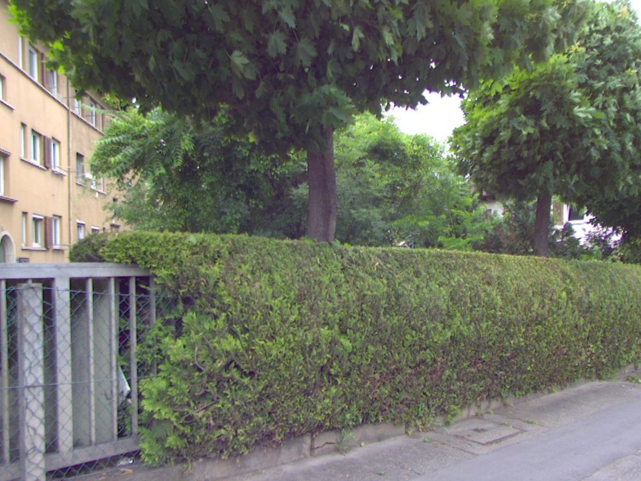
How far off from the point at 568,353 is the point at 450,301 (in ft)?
9.01

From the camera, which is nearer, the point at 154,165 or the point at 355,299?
the point at 355,299

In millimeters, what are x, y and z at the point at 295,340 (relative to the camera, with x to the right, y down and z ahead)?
(-173, 668, 4112)

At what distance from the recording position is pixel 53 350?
3.25 metres

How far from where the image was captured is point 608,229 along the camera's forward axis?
488 inches

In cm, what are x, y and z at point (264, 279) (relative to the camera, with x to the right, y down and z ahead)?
(-38, 25, 396)

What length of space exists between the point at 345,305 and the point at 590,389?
4.68m

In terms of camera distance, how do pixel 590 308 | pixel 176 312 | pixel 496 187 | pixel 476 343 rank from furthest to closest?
pixel 496 187 → pixel 590 308 → pixel 476 343 → pixel 176 312

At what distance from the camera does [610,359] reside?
8.61 meters

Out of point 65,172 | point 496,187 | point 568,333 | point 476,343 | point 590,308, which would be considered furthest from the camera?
point 65,172

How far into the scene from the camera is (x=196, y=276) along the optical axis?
11.9ft

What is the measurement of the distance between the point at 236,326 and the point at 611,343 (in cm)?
661

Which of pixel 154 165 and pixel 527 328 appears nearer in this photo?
pixel 527 328

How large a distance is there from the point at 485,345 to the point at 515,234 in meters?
7.92

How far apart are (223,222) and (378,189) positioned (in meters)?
3.50

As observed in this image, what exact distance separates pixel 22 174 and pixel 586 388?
18806mm

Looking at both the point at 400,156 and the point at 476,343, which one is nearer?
the point at 476,343

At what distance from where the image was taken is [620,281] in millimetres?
8593

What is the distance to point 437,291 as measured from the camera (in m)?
5.37

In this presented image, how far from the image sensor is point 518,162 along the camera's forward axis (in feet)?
25.1

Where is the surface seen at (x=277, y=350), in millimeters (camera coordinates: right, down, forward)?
(-294, 713, 3956)

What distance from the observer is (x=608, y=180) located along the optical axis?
7840mm

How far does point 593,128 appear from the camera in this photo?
714cm
